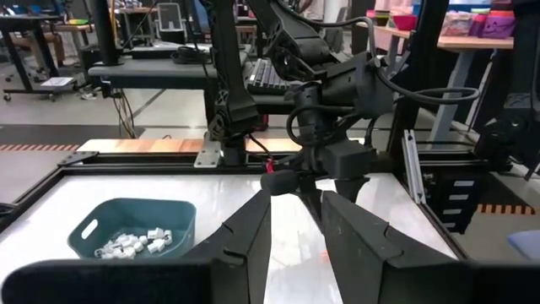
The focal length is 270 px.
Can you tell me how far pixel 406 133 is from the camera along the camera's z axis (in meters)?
0.55

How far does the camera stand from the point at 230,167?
58.6cm

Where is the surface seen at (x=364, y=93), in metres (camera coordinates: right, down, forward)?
(0.101, -0.067, 0.299)

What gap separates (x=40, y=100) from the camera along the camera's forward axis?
11.035ft

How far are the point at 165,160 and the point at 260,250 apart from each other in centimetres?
59.2

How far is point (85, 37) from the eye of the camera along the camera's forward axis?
3.88 meters

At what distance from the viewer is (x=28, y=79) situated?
3344mm

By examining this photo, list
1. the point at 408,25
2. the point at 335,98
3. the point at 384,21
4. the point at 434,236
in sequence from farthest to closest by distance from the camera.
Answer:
the point at 384,21 → the point at 408,25 → the point at 434,236 → the point at 335,98

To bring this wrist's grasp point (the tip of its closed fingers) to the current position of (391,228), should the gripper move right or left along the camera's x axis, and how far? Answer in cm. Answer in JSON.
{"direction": "right", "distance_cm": 2.2}

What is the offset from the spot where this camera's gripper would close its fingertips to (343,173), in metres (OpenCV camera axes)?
(0.074, 0.003, 0.213)

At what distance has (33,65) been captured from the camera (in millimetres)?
3710

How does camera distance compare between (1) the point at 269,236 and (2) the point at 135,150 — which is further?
(2) the point at 135,150

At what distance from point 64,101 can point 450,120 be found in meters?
4.20

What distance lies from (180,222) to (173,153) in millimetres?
257

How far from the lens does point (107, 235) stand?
40.8 cm

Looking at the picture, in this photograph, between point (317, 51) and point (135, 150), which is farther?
point (135, 150)

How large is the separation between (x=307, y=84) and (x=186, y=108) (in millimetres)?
3078

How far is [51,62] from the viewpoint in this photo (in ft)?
11.95

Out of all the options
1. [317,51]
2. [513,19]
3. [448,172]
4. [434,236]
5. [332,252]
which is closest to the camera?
[332,252]

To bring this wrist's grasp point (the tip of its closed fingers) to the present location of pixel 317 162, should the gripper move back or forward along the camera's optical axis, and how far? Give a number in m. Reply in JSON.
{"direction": "forward", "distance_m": 0.248}

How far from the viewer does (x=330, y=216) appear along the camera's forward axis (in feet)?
0.30

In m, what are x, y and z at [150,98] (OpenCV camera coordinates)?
(-1.568, -0.722, 3.503)

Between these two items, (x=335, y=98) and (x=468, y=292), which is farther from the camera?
(x=335, y=98)

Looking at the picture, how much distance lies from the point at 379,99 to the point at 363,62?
0.148 ft

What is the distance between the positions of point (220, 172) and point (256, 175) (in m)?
0.08

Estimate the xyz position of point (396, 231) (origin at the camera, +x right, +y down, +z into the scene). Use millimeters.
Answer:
(33, 20, 71)

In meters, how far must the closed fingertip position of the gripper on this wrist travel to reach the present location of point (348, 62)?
0.25
